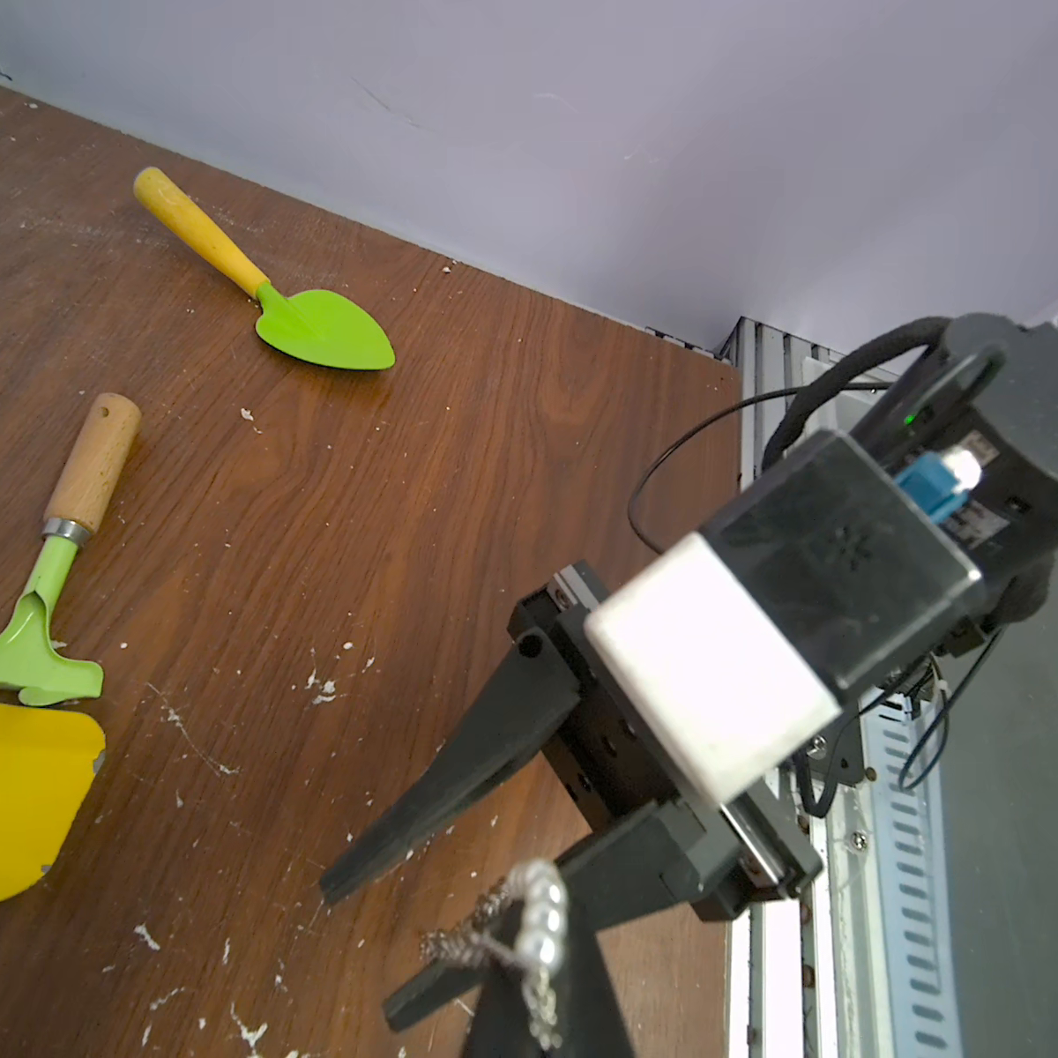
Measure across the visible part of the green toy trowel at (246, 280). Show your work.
Real size ≈ 18.9 cm
Edges: (156, 218), (377, 369)
Size in the image = sqrt((377 - 156)^2 + (369 - 218)^2) = 268 px
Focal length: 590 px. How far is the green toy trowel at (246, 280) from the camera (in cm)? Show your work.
Depth = focal length * real size / size in the image = 590 * 18.9 / 268 = 41.6 cm
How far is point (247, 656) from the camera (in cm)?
30.6
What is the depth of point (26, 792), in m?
0.25
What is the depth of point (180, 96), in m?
0.51
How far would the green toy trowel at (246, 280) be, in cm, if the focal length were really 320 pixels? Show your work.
Depth = focal length * real size / size in the image = 320 * 18.9 / 268 = 22.6 cm
